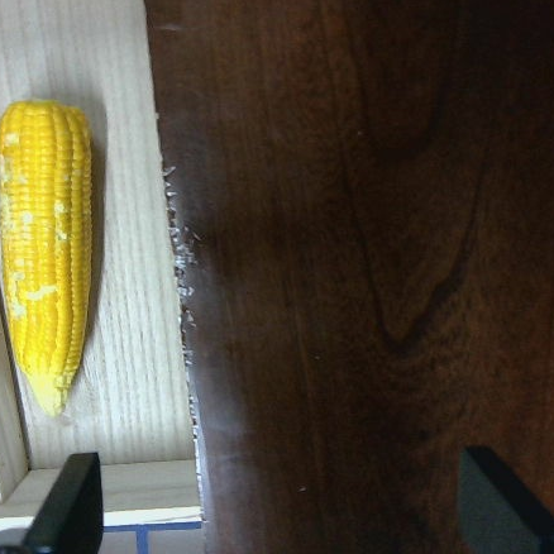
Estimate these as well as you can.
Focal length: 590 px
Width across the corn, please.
0.045 metres
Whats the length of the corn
Best guess, 0.178 metres.
